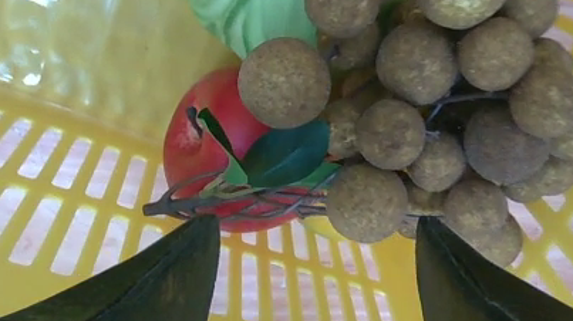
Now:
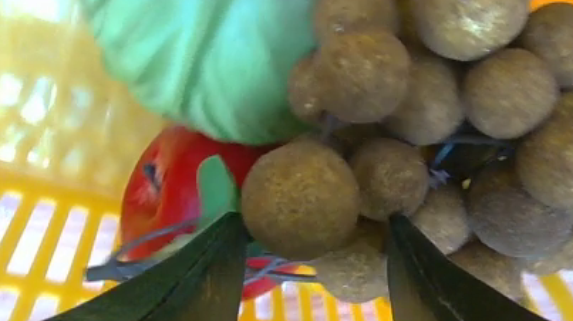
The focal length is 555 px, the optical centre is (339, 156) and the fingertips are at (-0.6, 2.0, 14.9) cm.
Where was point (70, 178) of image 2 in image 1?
[106, 120]
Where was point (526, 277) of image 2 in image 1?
[514, 206]
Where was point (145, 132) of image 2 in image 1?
[178, 81]
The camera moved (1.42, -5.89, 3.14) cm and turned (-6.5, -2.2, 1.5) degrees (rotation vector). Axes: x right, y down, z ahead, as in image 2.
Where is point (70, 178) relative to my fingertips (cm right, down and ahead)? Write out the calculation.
Same point in image 1: (106, 120)
Lens distortion: small
Without the rotation = (106, 120) rotated by (6.5, 2.2, -1.5) degrees = (126, 63)
Shift in y = 63 - 178 = -115 px
Pixels from centre = 63 - 156 = -93 px
Depth = (focal length * move down - pixels from centre * move ahead) / shift = (555 * (-5.89) - (-93) * 3.14) / (-115) = (-3268.95 - (-292.02)) / (-115) = -2976.93 / (-115) = 25.9 cm
Right of the camera = (x - centre x) * depth / focal length = (70 - 339) * 25.9 / 555 = -12.6 cm
Down from the camera = (y - centre y) * depth / focal length = (178 - 156) * 25.9 / 555 = 1.0 cm
From the fingertips = (right, down, depth) - fingertips = (-12.6, 1.0, 25.9) - (-0.6, 2.0, 14.9) = (-12.0, -1.0, 11.0) cm
Between the fingers? no
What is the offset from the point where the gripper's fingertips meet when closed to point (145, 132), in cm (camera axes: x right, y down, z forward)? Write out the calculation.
Same point in image 1: (178, 81)
Lens distortion: small
Without the rotation = (178, 81) rotated by (6.5, 2.2, -1.5) degrees = (195, 21)
Shift in y = 21 - 132 = -111 px
Pixels from centre = 21 - 156 = -135 px
Depth = (focal length * move down - pixels from centre * move ahead) / shift = (555 * (-5.89) - (-135) * 3.14) / (-111) = (-3268.95 - (-423.9)) / (-111) = -2845.05 / (-111) = 25.6 cm
Right of the camera = (x - centre x) * depth / focal length = (145 - 339) * 25.6 / 555 = -8.9 cm
Down from the camera = (y - centre y) * depth / focal length = (132 - 156) * 25.6 / 555 = -1.1 cm
From the fingertips = (right, down, depth) - fingertips = (-8.9, -1.1, 25.6) - (-0.6, 2.0, 14.9) = (-8.3, -3.1, 10.7) cm
Between the fingers? no
